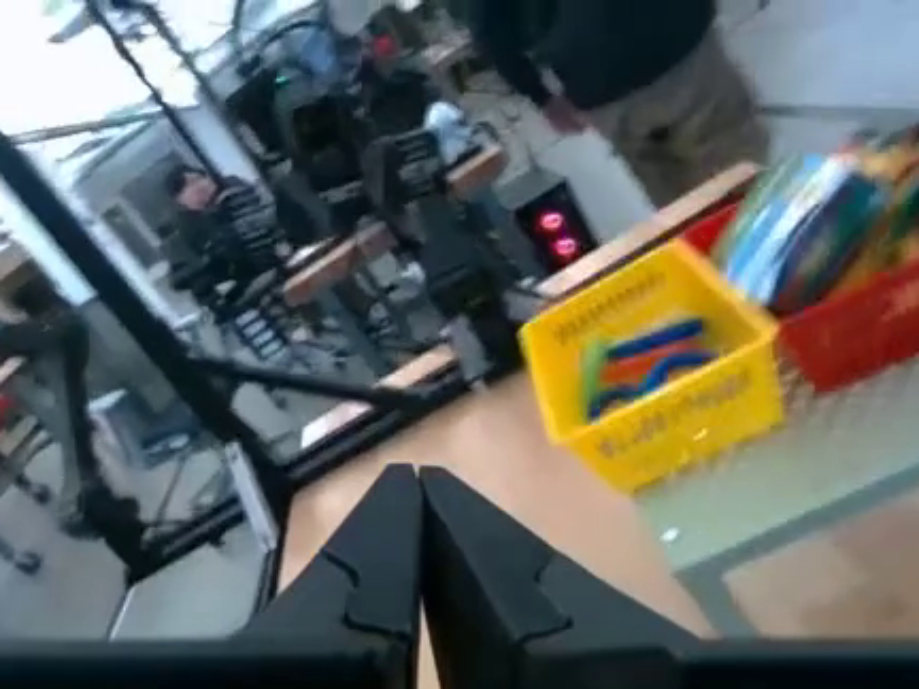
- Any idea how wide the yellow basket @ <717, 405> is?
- 0.115 meters
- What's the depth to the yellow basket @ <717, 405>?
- 0.335 meters
